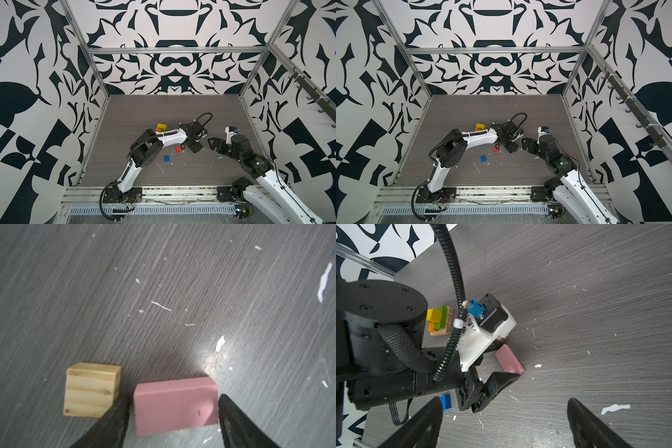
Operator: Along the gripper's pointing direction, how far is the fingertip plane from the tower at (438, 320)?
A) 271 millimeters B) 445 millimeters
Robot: A)
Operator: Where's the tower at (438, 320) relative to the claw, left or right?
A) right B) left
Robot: B)
